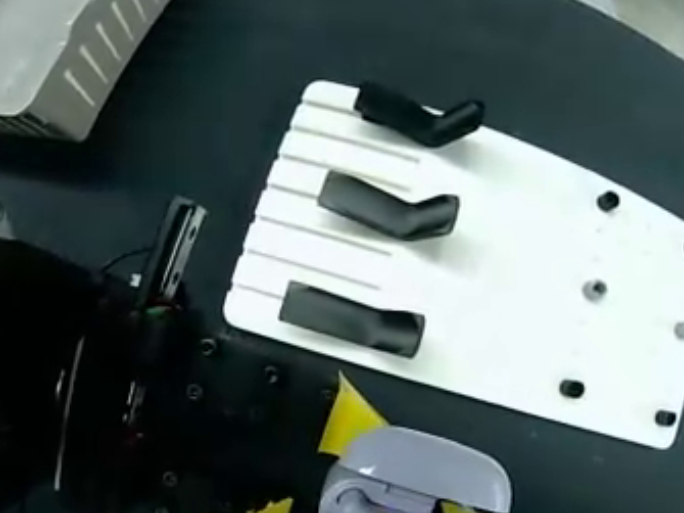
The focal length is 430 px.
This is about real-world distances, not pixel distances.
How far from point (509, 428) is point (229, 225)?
20.2 centimetres

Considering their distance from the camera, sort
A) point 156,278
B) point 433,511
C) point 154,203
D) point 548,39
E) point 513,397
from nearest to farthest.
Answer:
point 433,511 < point 156,278 < point 513,397 < point 154,203 < point 548,39

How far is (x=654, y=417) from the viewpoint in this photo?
209 millimetres

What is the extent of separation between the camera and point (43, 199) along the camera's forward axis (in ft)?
0.861

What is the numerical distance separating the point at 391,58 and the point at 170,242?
21.6 centimetres

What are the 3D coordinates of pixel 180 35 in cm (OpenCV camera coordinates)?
(-12.4, -17.6, 28.8)

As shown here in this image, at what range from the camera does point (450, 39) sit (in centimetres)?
27.8

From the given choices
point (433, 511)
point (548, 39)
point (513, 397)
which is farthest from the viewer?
point (548, 39)

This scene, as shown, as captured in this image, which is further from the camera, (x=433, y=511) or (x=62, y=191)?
(x=62, y=191)

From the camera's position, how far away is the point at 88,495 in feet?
0.353

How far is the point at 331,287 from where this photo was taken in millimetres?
232

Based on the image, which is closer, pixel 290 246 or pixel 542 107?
pixel 290 246

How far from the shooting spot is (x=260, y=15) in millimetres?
288

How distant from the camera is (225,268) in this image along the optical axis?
244 millimetres

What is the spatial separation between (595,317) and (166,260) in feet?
0.751

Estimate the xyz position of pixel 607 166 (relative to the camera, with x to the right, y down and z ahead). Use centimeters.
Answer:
(17.9, -7.1, 25.4)

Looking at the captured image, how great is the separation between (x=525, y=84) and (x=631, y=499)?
0.967ft

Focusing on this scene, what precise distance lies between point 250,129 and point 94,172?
4.49 inches

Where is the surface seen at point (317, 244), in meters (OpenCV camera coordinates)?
(-0.013, -0.007, 0.237)

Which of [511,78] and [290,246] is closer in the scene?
[290,246]

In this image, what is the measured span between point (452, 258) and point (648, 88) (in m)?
0.241

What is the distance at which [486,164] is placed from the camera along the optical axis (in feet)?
0.805

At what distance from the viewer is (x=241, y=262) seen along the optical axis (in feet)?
0.777
